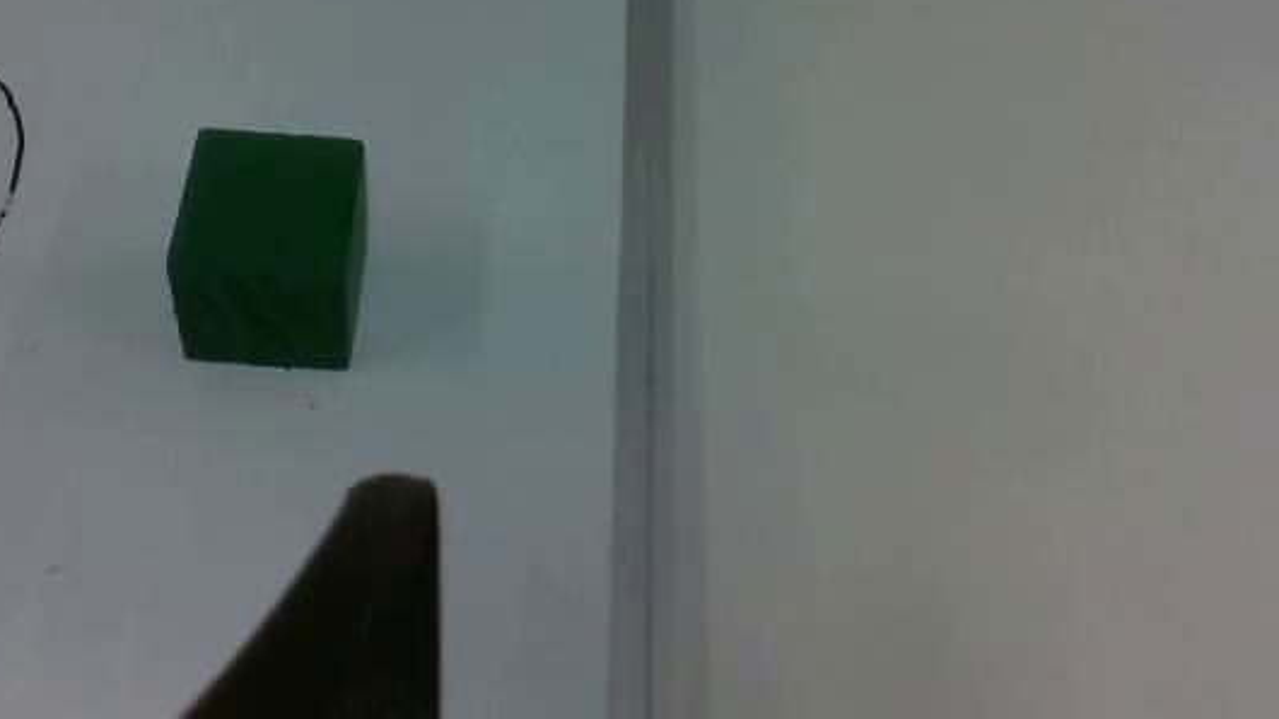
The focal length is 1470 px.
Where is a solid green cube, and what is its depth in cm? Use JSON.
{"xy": [271, 247], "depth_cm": 39.7}
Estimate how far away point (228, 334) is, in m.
0.42
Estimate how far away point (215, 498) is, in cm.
40.6
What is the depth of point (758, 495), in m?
0.41
